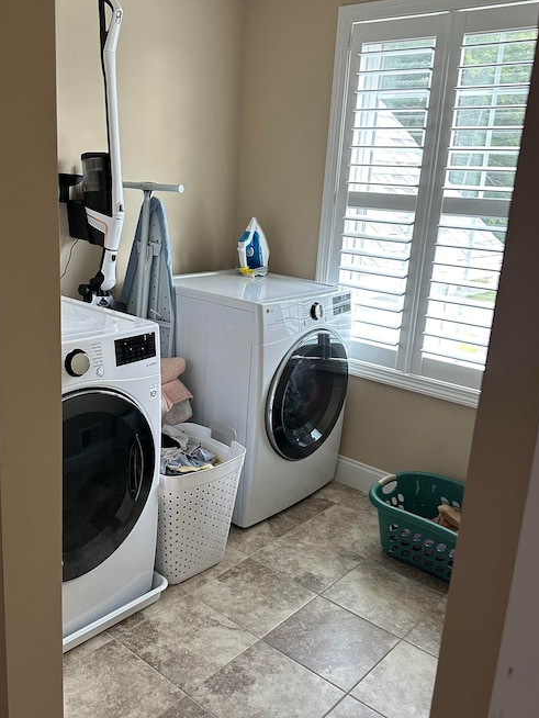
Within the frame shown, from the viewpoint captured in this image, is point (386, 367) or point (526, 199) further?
point (386, 367)

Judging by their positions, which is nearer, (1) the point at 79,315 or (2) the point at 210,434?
(1) the point at 79,315

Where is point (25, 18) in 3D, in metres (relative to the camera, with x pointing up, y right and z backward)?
(0.52, -0.37, -1.00)

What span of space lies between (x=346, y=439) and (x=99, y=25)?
2023 millimetres

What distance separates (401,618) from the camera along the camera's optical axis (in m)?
2.29

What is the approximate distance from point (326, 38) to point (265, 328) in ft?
4.44

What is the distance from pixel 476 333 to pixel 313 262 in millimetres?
821

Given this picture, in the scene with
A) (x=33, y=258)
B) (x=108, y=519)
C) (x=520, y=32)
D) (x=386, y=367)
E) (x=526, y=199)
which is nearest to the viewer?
(x=526, y=199)

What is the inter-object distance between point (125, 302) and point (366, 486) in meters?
1.37

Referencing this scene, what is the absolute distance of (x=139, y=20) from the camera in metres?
2.66

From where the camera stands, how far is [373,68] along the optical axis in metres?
2.77

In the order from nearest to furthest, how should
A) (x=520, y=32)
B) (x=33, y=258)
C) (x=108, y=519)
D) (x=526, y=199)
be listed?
(x=526, y=199), (x=33, y=258), (x=108, y=519), (x=520, y=32)

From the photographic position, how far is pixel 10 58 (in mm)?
989

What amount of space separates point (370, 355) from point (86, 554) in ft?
5.06

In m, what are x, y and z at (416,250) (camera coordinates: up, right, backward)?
(0.44, 0.59, -2.75)

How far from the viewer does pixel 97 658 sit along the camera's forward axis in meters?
1.99

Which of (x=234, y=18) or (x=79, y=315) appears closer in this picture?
(x=79, y=315)

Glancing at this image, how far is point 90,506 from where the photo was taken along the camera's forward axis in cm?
196

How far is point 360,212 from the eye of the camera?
293 centimetres

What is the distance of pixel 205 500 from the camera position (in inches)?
90.4

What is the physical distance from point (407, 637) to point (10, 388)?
1.63m

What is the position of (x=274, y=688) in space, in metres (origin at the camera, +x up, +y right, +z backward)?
(-0.93, 0.01, -1.93)

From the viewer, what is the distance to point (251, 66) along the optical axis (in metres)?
3.15
